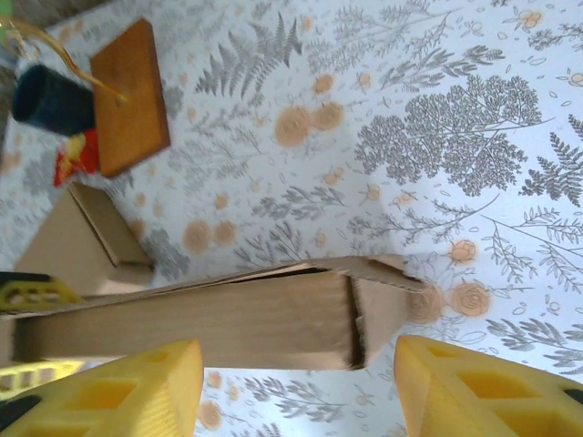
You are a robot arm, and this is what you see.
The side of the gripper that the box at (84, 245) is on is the left.
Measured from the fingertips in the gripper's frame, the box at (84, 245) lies 25.8 cm to the left, 14.3 cm down and 31.3 cm forward.
